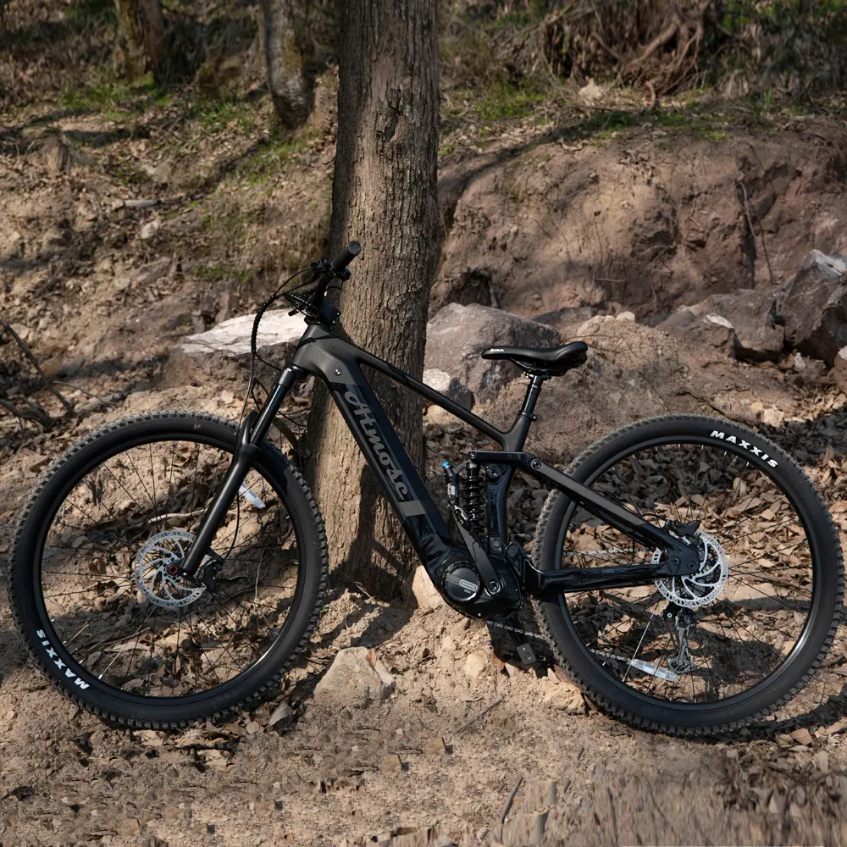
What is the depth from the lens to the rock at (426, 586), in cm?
363.9
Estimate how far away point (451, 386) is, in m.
4.902
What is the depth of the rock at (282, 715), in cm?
320.9
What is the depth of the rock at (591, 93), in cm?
819.5
